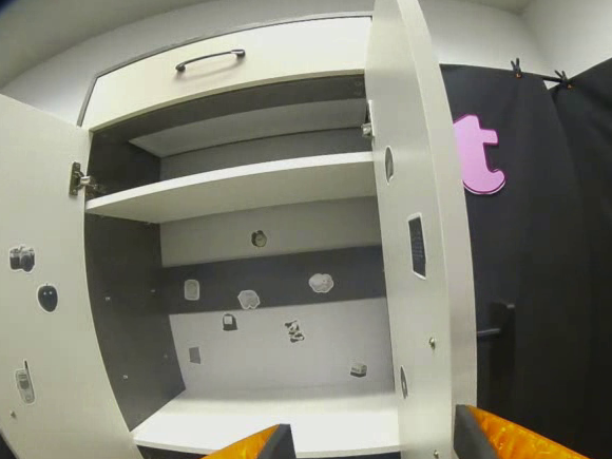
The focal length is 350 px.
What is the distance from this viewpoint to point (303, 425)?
6.28 inches

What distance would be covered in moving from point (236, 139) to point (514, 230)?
24.6cm

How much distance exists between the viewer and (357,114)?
203 mm

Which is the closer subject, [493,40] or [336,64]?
[336,64]

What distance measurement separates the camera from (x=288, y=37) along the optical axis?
5.84 inches

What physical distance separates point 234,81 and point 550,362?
353 mm

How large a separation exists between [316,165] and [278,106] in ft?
0.207

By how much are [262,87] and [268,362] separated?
0.200m

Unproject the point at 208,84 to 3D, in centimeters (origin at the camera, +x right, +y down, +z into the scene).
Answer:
(-5.1, -8.2, 14.9)

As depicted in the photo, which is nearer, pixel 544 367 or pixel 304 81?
pixel 304 81

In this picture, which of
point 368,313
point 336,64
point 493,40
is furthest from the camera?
point 493,40

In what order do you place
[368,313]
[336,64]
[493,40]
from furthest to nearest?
[493,40], [368,313], [336,64]

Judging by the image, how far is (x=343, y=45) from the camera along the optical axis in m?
0.144

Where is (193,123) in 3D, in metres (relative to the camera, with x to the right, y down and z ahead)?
(-0.069, -0.073, 0.187)

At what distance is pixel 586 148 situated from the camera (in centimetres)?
24.5

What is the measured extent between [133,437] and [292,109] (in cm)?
23.3

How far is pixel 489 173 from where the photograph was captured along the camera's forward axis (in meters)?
0.271

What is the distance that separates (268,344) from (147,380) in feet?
0.305

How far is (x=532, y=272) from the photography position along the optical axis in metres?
0.251

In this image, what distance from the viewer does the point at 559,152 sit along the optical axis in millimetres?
264

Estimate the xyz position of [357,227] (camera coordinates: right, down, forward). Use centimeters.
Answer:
(3.5, -0.2, 23.3)

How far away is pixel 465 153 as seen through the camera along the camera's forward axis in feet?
0.906

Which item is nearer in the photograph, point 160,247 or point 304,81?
point 304,81
